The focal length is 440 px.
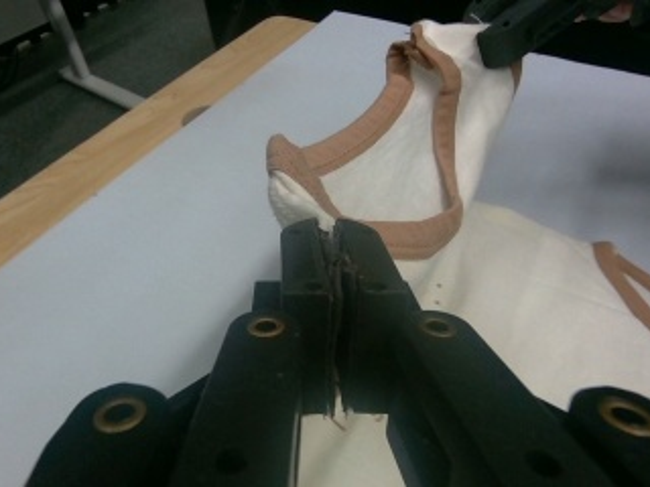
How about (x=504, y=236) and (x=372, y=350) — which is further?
(x=504, y=236)

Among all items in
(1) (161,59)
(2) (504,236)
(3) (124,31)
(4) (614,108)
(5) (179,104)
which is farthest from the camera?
(3) (124,31)

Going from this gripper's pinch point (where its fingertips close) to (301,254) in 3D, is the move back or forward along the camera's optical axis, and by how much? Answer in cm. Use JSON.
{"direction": "back", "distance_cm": 1.9}

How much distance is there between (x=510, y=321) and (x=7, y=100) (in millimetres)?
1986

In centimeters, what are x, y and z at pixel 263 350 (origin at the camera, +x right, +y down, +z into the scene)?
(-1.0, 1.6, 6.7)

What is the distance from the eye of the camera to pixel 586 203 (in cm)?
34.8

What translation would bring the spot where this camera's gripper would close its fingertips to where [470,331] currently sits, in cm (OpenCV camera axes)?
(2.5, 0.7, -3.9)

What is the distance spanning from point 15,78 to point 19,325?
1.943 meters

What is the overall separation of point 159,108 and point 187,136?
3.87 inches

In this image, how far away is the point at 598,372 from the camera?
260 mm

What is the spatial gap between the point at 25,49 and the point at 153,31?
571 millimetres

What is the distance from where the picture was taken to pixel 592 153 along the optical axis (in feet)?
1.268

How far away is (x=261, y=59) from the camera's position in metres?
0.537

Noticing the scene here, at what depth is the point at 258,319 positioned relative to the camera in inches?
2.96

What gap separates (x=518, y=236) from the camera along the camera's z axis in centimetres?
32.4

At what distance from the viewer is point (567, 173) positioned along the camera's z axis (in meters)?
0.371

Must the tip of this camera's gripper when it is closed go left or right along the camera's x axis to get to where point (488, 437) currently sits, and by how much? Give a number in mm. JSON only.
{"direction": "right", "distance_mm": 20}

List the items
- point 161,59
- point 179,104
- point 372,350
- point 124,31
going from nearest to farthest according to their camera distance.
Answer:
1. point 372,350
2. point 179,104
3. point 161,59
4. point 124,31

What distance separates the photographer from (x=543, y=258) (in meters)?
0.312

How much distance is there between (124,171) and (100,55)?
178.1cm

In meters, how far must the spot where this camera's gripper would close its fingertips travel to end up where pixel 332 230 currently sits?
0.012

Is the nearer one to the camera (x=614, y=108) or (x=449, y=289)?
(x=449, y=289)

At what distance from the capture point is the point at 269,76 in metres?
0.474

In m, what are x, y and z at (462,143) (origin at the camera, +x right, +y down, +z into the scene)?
(0.058, -0.043, 0.196)

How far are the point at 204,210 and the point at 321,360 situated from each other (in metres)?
0.280

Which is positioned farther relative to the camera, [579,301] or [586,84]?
[586,84]

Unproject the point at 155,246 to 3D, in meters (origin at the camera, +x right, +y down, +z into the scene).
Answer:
(-0.126, 0.002, 0.317)
